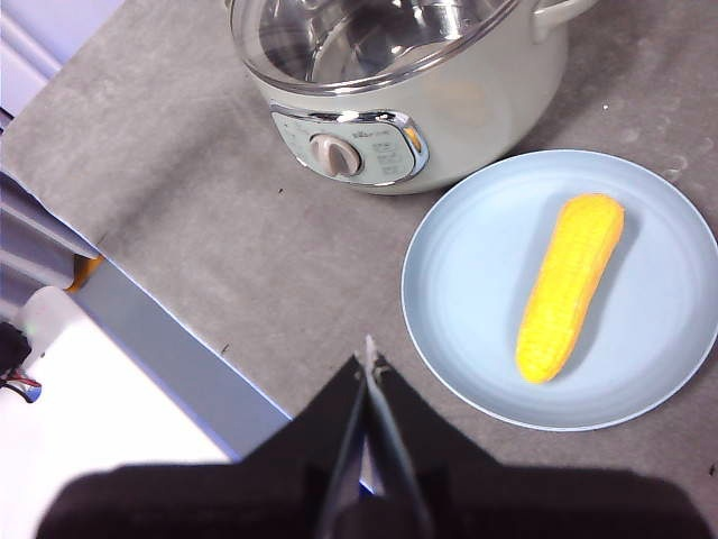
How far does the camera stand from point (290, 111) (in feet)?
1.150

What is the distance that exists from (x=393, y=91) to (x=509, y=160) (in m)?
0.119

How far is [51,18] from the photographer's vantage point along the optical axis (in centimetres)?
116.4

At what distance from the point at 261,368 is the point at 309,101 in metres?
0.207

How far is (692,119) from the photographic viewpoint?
37.6 cm

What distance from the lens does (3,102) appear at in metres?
1.231

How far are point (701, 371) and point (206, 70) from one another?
0.573m

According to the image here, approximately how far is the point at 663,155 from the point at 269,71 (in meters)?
0.291

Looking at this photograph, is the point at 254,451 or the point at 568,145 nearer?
the point at 254,451

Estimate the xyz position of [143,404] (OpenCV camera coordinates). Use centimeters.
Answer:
(-19.0, 11.5, 42.8)

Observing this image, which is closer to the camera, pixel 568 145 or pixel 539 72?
pixel 539 72

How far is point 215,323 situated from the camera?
1.432ft

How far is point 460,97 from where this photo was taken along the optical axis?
0.324 meters

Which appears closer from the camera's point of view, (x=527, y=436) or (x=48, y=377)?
(x=527, y=436)

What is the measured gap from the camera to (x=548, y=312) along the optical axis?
1.020ft

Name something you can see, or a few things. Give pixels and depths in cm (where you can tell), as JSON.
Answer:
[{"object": "light-blue plate", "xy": [471, 258], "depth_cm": 38.1}, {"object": "dark grey table", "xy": [202, 202], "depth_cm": 50.7}, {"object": "glass lid", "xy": [369, 38]}, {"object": "sage-green steamer", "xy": [471, 100], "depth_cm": 33.0}, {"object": "yellow corn", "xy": [570, 284], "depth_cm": 31.3}]

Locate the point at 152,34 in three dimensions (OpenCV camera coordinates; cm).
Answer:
(-28.8, -31.2, 67.8)

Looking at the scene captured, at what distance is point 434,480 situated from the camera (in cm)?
6.6
